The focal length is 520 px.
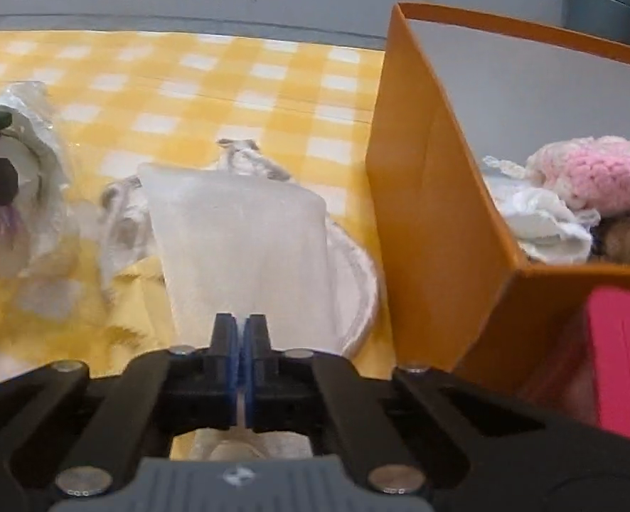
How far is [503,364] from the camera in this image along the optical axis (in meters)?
0.170

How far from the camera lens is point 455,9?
289mm

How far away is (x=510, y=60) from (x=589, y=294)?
0.217 meters

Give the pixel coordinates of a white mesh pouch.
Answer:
[244, 234]

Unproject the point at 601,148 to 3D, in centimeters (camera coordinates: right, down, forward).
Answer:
(14.7, -4.9, 23.9)

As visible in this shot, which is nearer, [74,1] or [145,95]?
[145,95]

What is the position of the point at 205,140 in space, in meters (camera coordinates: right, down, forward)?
(-0.076, -0.080, 0.361)

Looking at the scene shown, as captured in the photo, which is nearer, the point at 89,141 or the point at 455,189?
the point at 455,189

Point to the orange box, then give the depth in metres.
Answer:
(436, 163), 0.214 metres

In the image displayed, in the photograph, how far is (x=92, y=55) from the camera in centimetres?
43.9

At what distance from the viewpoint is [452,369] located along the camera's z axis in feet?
0.583

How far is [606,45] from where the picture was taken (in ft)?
0.989

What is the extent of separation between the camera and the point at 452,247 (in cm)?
19.0

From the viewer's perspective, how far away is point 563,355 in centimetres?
15.6

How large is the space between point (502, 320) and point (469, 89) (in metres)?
0.213

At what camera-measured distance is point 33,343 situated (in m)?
0.228

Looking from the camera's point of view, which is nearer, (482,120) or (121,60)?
(482,120)

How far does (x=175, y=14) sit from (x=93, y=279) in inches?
60.71

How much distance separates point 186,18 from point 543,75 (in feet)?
4.936
